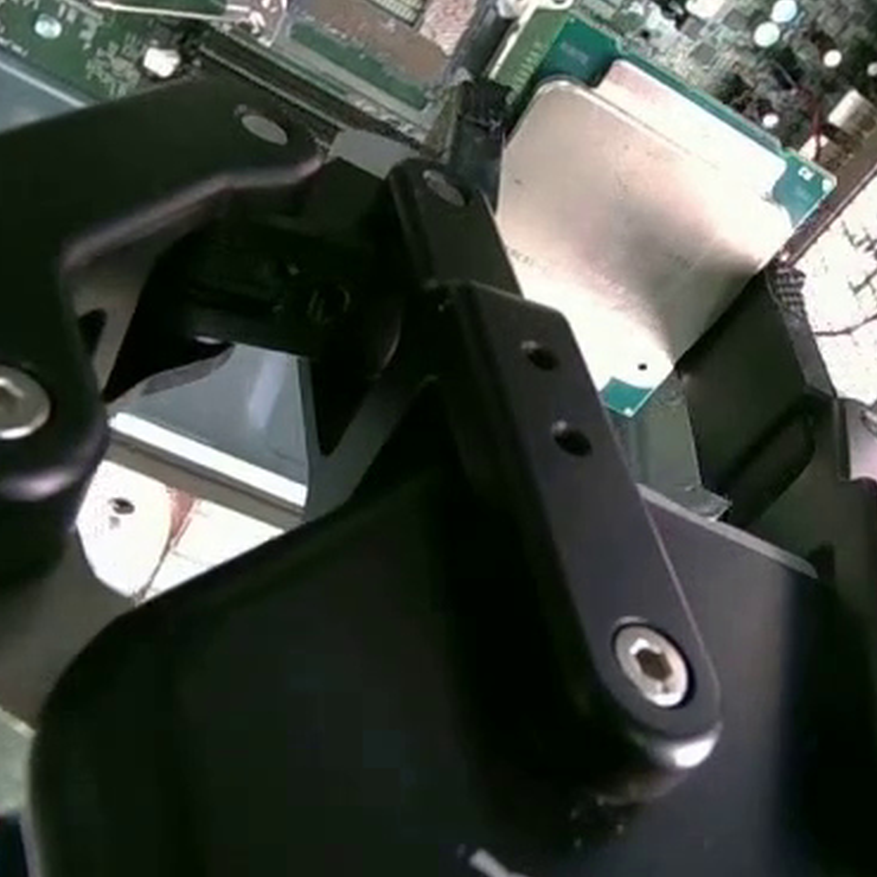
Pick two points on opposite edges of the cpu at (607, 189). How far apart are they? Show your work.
Real span ≈ 4.7 cm
Edge pixels: (525, 116), (732, 300)
Span in pixels = √((732 − 525)² + (300 − 116)²) = 277 px
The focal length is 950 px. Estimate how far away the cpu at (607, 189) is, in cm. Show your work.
Depth = focal length × real span / span in pixels = 950 × 4.7 / 277 = 16.1 cm
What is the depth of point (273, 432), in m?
0.278
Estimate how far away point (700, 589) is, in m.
0.090
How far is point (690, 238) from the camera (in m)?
0.154
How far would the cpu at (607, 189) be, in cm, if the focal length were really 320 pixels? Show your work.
Depth = focal length × real span / span in pixels = 320 × 4.7 / 277 = 5.4 cm
